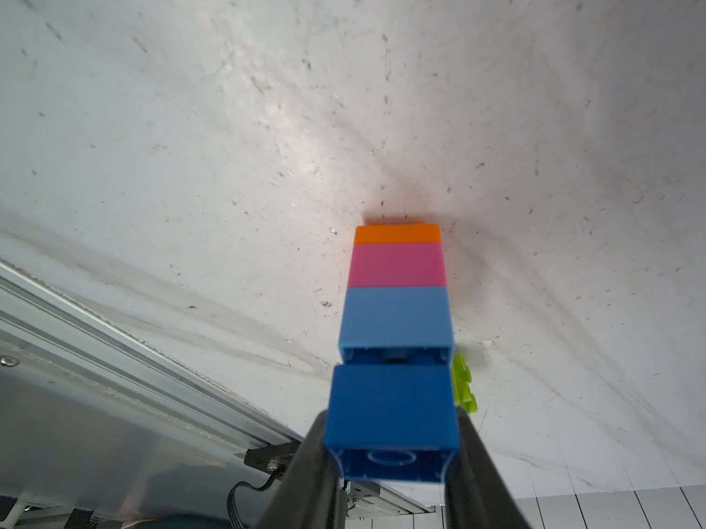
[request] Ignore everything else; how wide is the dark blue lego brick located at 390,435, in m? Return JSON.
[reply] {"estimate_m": 0.031}
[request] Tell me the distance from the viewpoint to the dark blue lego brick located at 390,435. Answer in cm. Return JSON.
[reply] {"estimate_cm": 7.3}
